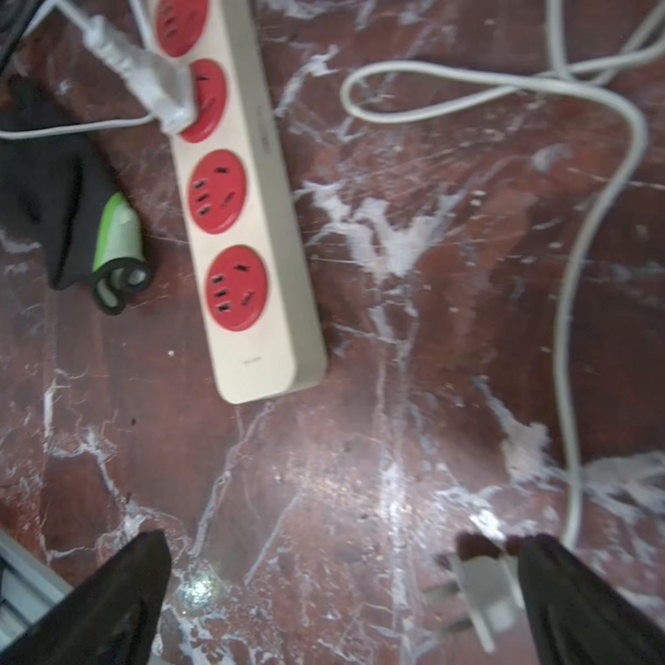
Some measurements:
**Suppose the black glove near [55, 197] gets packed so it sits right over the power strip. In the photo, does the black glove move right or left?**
Right

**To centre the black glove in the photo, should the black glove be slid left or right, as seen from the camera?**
Right

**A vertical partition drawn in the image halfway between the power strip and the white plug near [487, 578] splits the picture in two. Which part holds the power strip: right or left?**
Left

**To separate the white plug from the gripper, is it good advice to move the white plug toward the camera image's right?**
Yes

